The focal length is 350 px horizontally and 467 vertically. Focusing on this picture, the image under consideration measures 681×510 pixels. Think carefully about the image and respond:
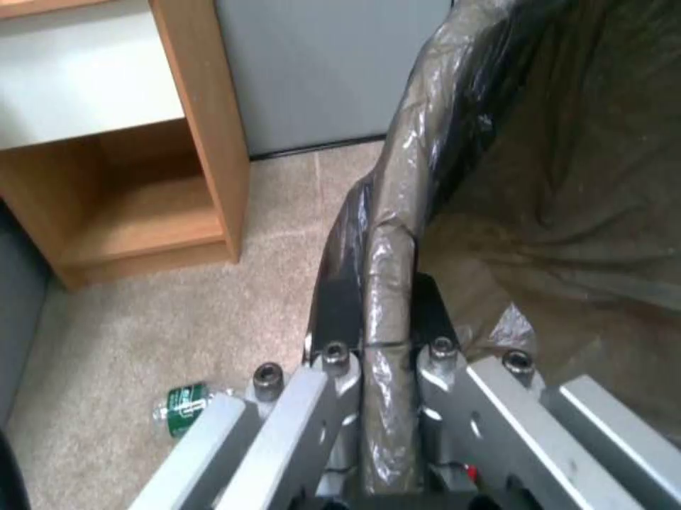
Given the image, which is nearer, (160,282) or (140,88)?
(140,88)

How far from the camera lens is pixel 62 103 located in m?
0.540

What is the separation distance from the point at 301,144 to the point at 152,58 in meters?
0.544

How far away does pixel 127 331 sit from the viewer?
73.3 centimetres

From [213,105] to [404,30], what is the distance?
486mm

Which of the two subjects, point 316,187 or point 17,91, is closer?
point 17,91

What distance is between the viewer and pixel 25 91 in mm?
524

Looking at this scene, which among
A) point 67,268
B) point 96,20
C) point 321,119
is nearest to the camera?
point 96,20

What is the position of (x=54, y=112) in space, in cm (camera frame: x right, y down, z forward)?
(-45.4, -17.5, 54.7)

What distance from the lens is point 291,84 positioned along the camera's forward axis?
92.3cm

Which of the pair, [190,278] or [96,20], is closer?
[96,20]

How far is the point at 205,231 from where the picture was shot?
2.582 feet

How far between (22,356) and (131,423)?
0.297m

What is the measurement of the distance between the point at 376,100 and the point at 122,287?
738mm

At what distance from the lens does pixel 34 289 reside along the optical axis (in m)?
0.766

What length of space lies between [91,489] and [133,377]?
15.6 centimetres

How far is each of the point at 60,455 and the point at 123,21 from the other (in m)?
0.554

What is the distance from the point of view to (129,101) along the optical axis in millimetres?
549

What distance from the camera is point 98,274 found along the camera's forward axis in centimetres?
80.4

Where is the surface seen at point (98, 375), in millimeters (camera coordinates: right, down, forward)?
(-476, 173, 681)

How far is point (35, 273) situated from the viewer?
2.548 feet

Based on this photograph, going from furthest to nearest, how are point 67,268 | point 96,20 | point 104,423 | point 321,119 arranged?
point 321,119 → point 67,268 → point 104,423 → point 96,20

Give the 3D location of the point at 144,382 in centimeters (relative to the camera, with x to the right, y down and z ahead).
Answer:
(-37.6, 17.9, 66.6)
